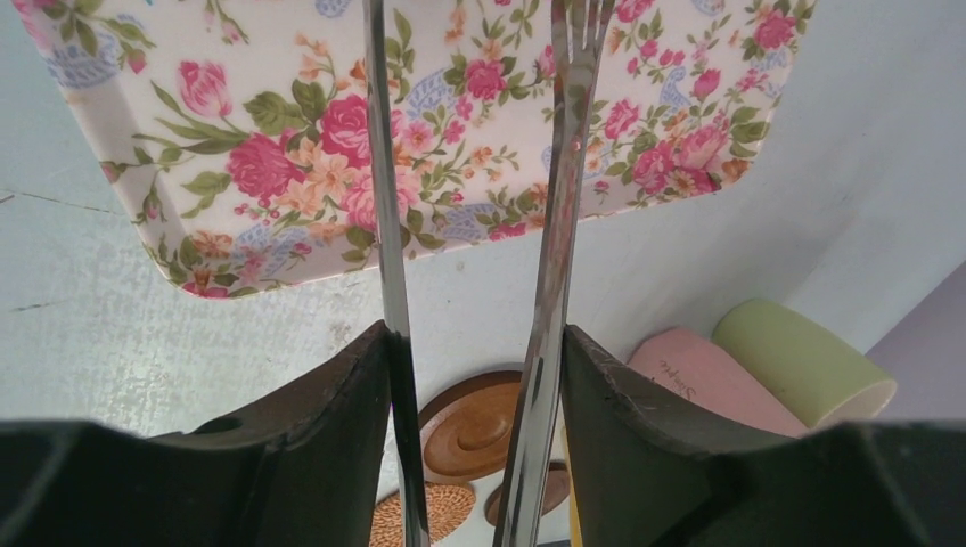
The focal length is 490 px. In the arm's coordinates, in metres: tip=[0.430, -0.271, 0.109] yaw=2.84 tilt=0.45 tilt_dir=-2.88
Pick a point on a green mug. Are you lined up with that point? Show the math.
Green mug: pixel (819, 376)
Where the gripper would land: (400, 195)
Offset right in the image ~ 0.249 m
Offset up in the image ~ -0.148 m
Image right, in the arm's axes = (cos(yaw), sin(yaw)) = (cos(2.84), sin(2.84)) = (-0.955, 0.297)
Image up, in the arm's axes = (-sin(yaw), cos(yaw)) = (-0.297, -0.955)
Move = offset right * image right + offset up * image up = 0.249 * (-0.955, 0.297) + (-0.148) * (-0.297, -0.955) = (-0.194, 0.215) m
Target = tip + move = (0.430, -0.271) + (-0.194, 0.215) = (0.236, -0.056) m
Length of the move = sqrt((-0.194)**2 + 0.215**2) = 0.290 m
Lined up (within 0.02 m)? 0.290 >= 0.02, so no
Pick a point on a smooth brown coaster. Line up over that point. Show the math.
Smooth brown coaster: pixel (467, 416)
Where the gripper would land: (400, 195)
Offset right in the image ~ 0.027 m
Offset up in the image ~ -0.173 m
Image right, in the arm's axes = (cos(yaw), sin(yaw)) = (cos(2.84), sin(2.84)) = (-0.955, 0.297)
Image up, in the arm's axes = (-sin(yaw), cos(yaw)) = (-0.297, -0.955)
Move = offset right * image right + offset up * image up = 0.027 * (-0.955, 0.297) + (-0.173) * (-0.297, -0.955) = (0.026, 0.173) m
Target = tip + move = (0.430, -0.271) + (0.026, 0.173) = (0.456, -0.098) m
Length of the move = sqrt(0.026**2 + 0.173**2) = 0.175 m
Lined up already (within 0.02 m)? 0.175 >= 0.02, so no
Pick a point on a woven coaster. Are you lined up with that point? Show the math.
Woven coaster: pixel (451, 498)
Where the gripper would land: (400, 195)
Offset right in the image ~ 0.011 m
Offset up in the image ~ -0.278 m
Image right, in the arm's axes = (cos(yaw), sin(yaw)) = (cos(2.84), sin(2.84)) = (-0.955, 0.297)
Image up, in the arm's axes = (-sin(yaw), cos(yaw)) = (-0.297, -0.955)
Move = offset right * image right + offset up * image up = 0.011 * (-0.955, 0.297) + (-0.278) * (-0.297, -0.955) = (0.072, 0.269) m
Target = tip + move = (0.430, -0.271) + (0.072, 0.269) = (0.502, -0.002) m
Length of the move = sqrt(0.072**2 + 0.269**2) = 0.278 m
Lined up (within 0.02 m)? 0.278 >= 0.02, so no
